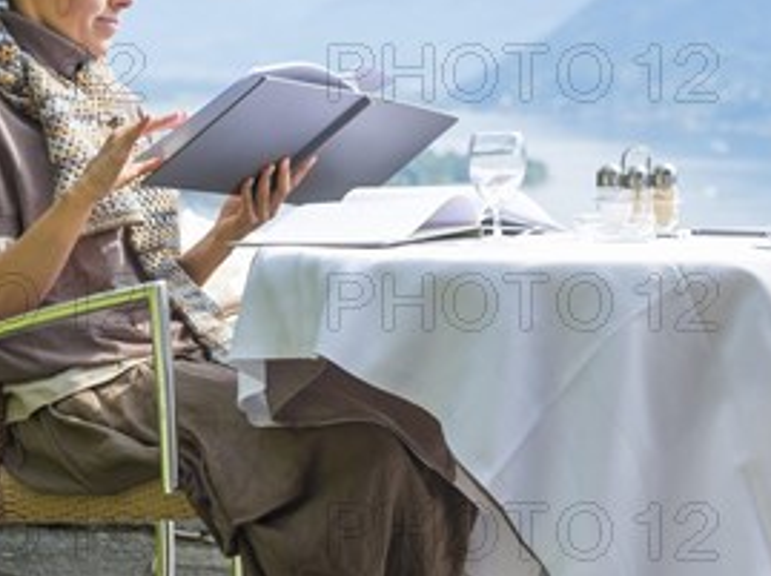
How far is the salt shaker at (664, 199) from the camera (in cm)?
299.1
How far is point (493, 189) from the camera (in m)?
2.832
